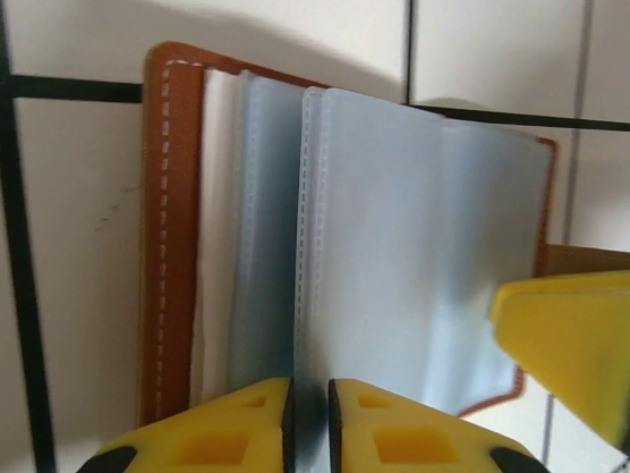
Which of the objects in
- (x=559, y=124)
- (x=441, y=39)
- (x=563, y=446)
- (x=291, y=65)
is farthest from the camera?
(x=563, y=446)

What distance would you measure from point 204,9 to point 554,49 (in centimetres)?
13.9

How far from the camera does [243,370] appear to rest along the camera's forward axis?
0.09 m

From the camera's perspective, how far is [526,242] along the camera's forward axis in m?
0.17

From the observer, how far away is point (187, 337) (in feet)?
0.29

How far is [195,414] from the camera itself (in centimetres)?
7.4

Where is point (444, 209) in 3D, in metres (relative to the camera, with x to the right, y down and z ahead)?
(0.038, -0.008, 0.132)

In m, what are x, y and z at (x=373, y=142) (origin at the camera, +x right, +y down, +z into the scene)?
(0.013, -0.022, 0.104)

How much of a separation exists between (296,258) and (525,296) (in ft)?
0.22

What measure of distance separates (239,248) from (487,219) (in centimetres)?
9.2

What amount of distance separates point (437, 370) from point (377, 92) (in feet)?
0.28

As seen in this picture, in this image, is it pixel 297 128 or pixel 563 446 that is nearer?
pixel 297 128

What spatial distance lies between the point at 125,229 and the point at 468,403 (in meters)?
0.12

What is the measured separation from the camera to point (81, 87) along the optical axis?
0.274 ft

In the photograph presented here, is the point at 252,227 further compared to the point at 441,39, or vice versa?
the point at 441,39

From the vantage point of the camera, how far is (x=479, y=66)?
147mm

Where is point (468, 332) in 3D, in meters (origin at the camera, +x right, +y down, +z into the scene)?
(0.051, 0.032, 0.148)

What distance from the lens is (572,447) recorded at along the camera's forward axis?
231 mm

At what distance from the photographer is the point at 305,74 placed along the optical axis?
0.11m

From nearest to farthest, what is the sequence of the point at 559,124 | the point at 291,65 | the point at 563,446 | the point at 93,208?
1. the point at 93,208
2. the point at 291,65
3. the point at 559,124
4. the point at 563,446

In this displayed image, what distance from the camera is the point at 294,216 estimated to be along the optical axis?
0.317 ft

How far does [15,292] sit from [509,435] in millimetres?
193

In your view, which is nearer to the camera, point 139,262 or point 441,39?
point 139,262
